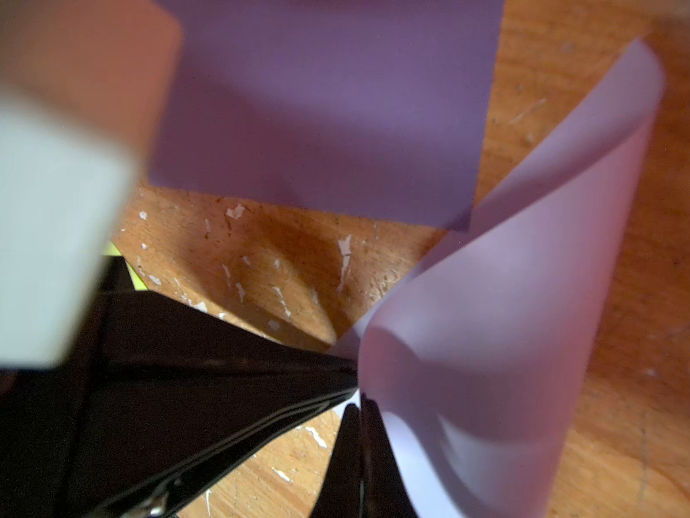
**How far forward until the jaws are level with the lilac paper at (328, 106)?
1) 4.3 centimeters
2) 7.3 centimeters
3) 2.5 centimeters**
1

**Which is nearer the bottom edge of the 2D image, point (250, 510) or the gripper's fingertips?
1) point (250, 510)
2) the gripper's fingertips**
1

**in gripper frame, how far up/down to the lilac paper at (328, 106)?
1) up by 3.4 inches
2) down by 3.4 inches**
1

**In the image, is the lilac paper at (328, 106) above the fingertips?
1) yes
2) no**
1

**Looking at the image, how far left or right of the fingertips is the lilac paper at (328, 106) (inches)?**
Left by 0.5 inches

